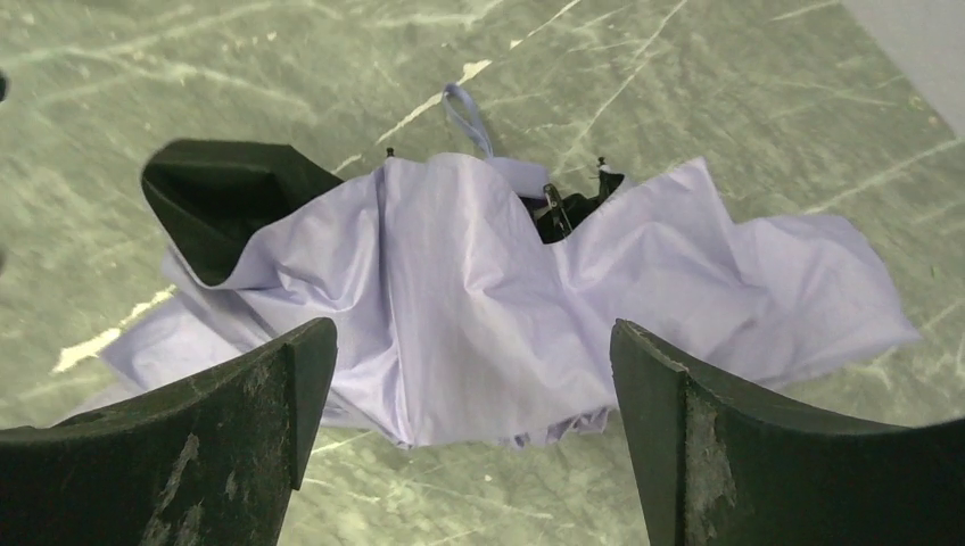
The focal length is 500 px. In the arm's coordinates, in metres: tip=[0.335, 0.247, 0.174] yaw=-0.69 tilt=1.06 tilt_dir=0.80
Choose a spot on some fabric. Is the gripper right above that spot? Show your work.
Fabric: at (473, 309)
Spot straight below the gripper: (457, 341)
Offset right in the picture ≈ 0.006 m
Offset up in the picture ≈ 0.013 m
Picture right, in the arm's axes = (cos(yaw), sin(yaw)) = (cos(-0.69), sin(-0.69)) = (0.771, -0.637)
Picture up, in the arm's axes = (-sin(yaw), cos(yaw)) = (0.637, 0.771)
Move = offset right * picture right + offset up * picture up = 0.006 * (0.771, -0.637) + 0.013 * (0.637, 0.771) = (0.013, 0.006) m
Target = tip + move = (0.335, 0.247) + (0.013, 0.006) = (0.348, 0.253) m
Length of the move = sqrt(0.013^2 + 0.006^2) = 0.014 m
Lined up (within 0.02 m)? 0.014 < 0.02, so yes
